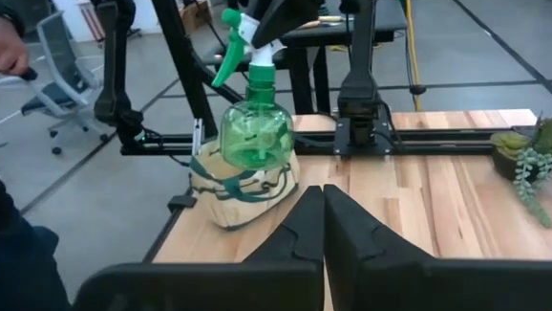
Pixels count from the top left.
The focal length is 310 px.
How far laterally do the gripper fingers have to travel to be aligned with the translucent green bottle in cm? Tell me briefly.
=> Estimate: 4.9 cm to the left.
Would the hand remain short of the translucent green bottle following a 34 cm forward move along its axis? Yes or no?
=> No.
lateral delta fingertips to the bag at <236, 192>
Answer in cm. Tell me briefly.
=> Around 10.0 cm to the left.
